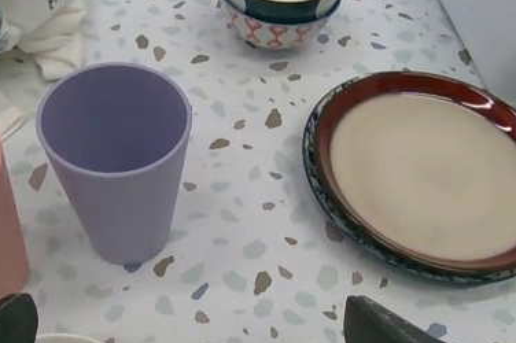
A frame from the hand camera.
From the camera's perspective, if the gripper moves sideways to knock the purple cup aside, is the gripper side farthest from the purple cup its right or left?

right

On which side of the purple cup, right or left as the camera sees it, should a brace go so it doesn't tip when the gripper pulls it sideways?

right

